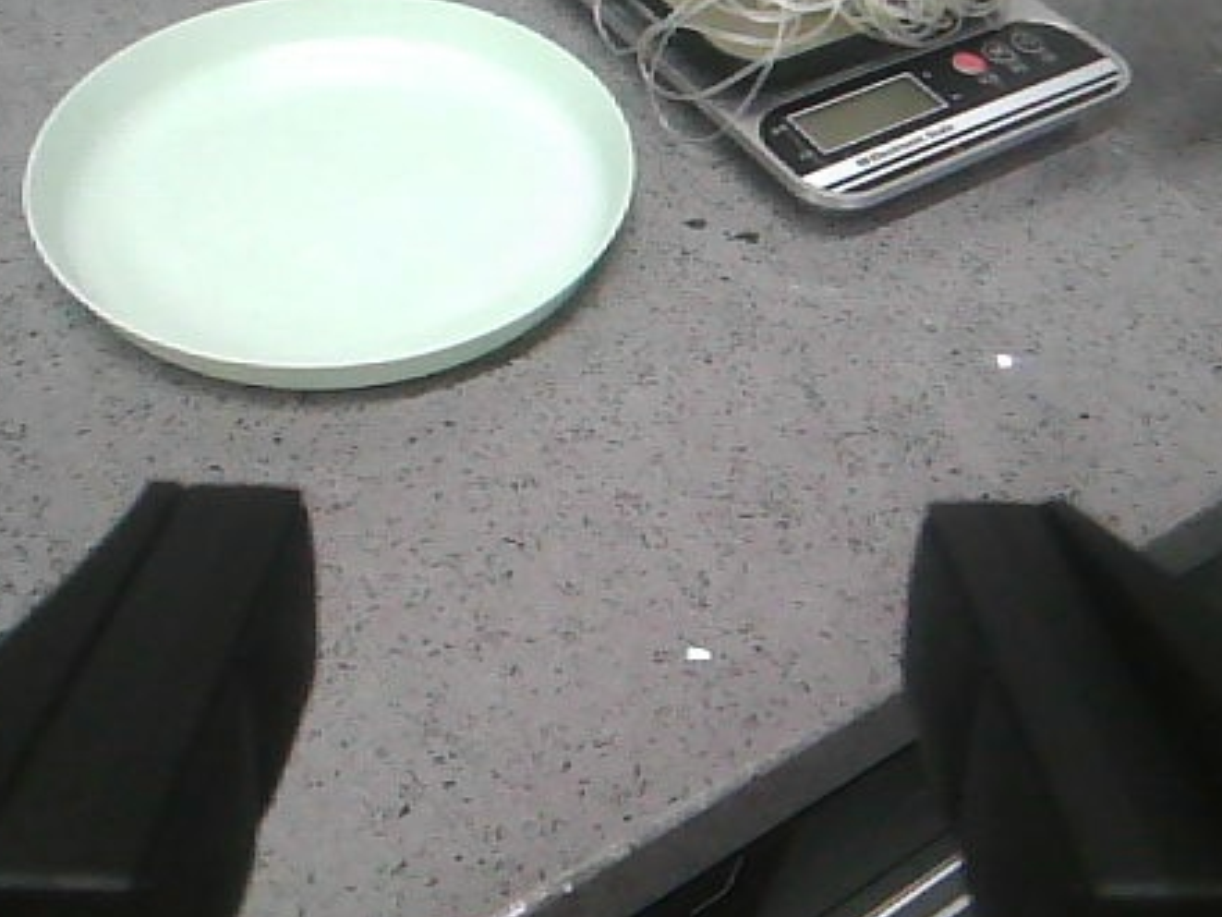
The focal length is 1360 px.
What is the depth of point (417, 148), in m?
0.448
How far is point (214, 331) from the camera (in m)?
0.375
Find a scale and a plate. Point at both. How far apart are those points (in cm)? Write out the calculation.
Scale: pixel (854, 120), depth ≈ 45.0 cm
Plate: pixel (311, 189), depth ≈ 42.9 cm
Gap across the image ≈ 17.7 cm
Depth gap = 45.0 − 42.9 = 2.1 cm
Distance = √(gap across the image² + depth gap²) = √(17.7² + 2.1²) = 17.8 cm
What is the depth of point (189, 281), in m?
0.391
